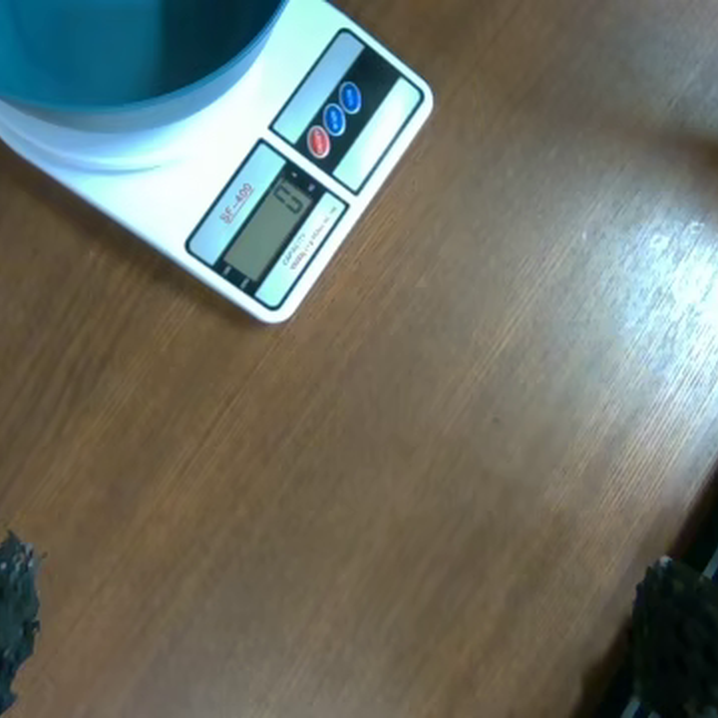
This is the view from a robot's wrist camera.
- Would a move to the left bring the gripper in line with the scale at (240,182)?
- yep
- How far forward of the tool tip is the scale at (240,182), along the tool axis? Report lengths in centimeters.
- approx. 25 centimeters
